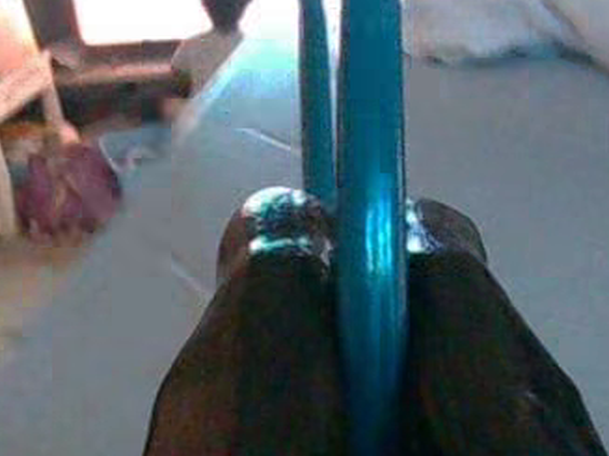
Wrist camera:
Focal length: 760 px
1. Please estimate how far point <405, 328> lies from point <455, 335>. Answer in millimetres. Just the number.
5
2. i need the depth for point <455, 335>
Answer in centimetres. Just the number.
6.6
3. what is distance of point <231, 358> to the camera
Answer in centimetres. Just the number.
6.3
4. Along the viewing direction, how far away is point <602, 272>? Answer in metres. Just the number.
0.252
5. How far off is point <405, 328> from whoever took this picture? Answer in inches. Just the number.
2.7
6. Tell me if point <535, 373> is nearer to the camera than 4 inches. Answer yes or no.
yes
